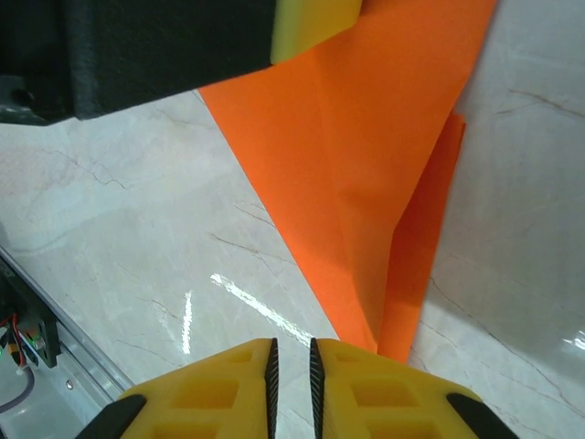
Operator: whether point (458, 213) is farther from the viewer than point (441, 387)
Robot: yes
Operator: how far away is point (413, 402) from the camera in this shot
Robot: 6.3 cm
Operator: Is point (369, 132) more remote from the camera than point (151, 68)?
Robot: yes
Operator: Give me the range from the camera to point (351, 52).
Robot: 9.6 cm
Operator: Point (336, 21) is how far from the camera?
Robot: 7.9 cm
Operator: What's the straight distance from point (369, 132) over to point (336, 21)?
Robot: 3.1 cm
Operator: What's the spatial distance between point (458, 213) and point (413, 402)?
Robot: 5.1 cm
